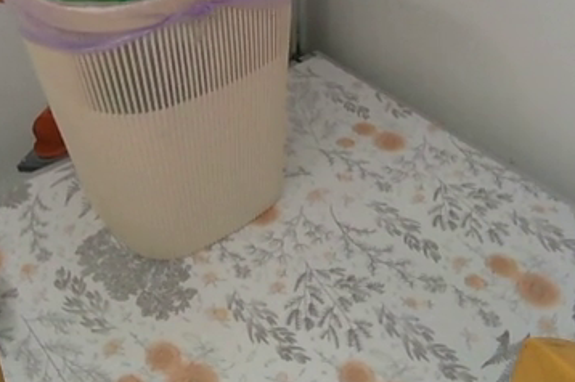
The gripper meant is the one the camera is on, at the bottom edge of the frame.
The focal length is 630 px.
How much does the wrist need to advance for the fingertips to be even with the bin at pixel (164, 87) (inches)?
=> 16.5
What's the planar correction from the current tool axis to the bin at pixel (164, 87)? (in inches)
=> left 2.9 and down 4.7
